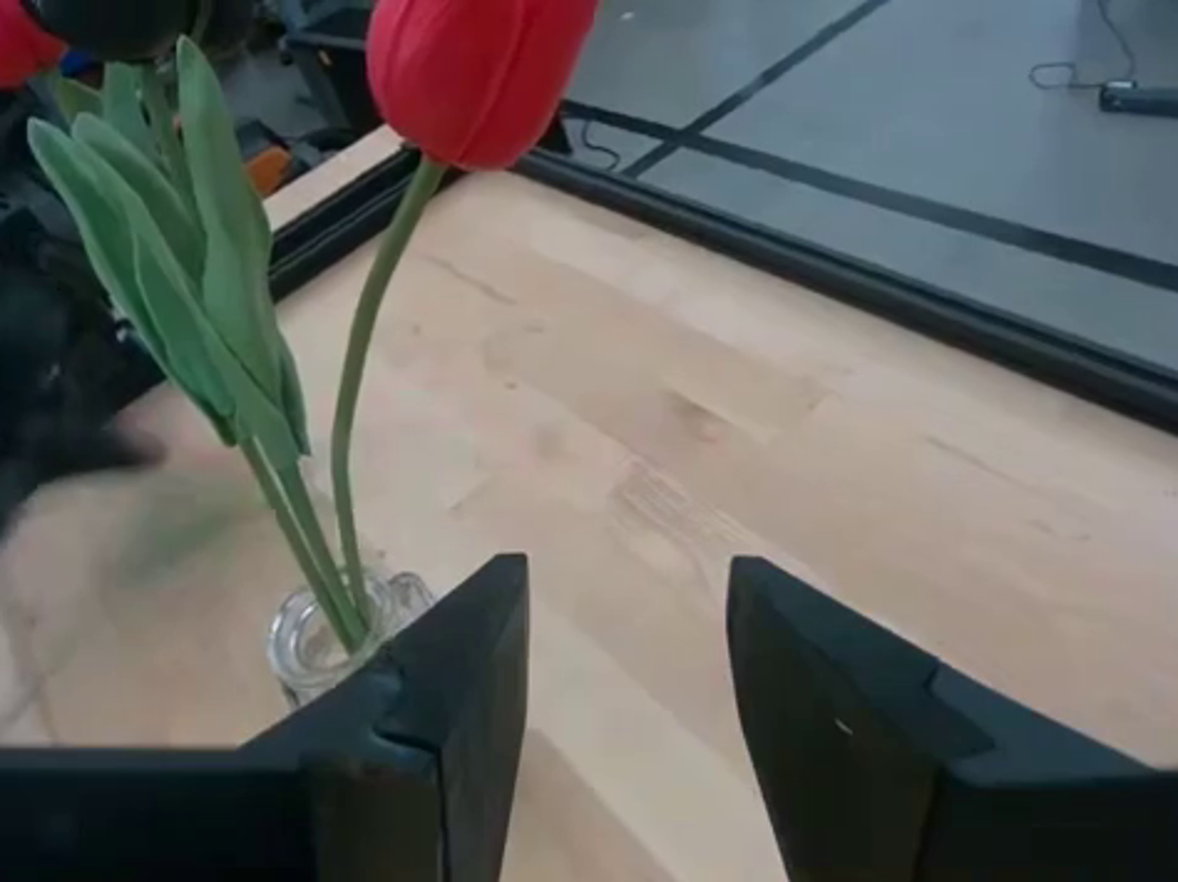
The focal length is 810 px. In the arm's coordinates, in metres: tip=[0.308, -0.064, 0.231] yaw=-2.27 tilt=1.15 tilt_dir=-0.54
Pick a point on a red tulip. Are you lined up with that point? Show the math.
Red tulip: pixel (473, 53)
Spot straight below the gripper: below the picture
Error right in the picture: about -0.009 m
Error up in the picture: about 0.072 m
Picture right, in the arm's axes = (cos(yaw), sin(yaw)) = (cos(-2.27), sin(-2.27)) = (-0.644, -0.765)
Picture up, in the arm's axes = (-sin(yaw), cos(yaw)) = (0.765, -0.644)
Move = error right * picture right + error up * picture up = -0.009 * (-0.644, -0.765) + 0.072 * (0.765, -0.644) = (0.061, -0.039) m
Target = tip + move = (0.308, -0.064) + (0.061, -0.039) = (0.369, -0.103) m
Distance to move = sqrt(0.061^2 + (-0.039)^2) = 0.072 m
Lined up (within 0.02 m)? 0.072 >= 0.02, so no
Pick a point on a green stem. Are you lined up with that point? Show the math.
Green stem: pixel (319, 577)
Spot straight below the gripper: below the picture
Error right in the picture: about -0.125 m
Error up in the picture: about 0.086 m
Picture right, in the arm's axes = (cos(yaw), sin(yaw)) = (cos(-2.27), sin(-2.27)) = (-0.644, -0.765)
Picture up, in the arm's axes = (-sin(yaw), cos(yaw)) = (0.765, -0.644)
Move = error right * picture right + error up * picture up = -0.125 * (-0.644, -0.765) + 0.086 * (0.765, -0.644) = (0.146, 0.040) m
Target = tip + move = (0.308, -0.064) + (0.146, 0.040) = (0.454, -0.024) m
Distance to move = sqrt(0.146^2 + 0.040^2) = 0.151 m
Lined up (within 0.02 m)? 0.151 >= 0.02, so no
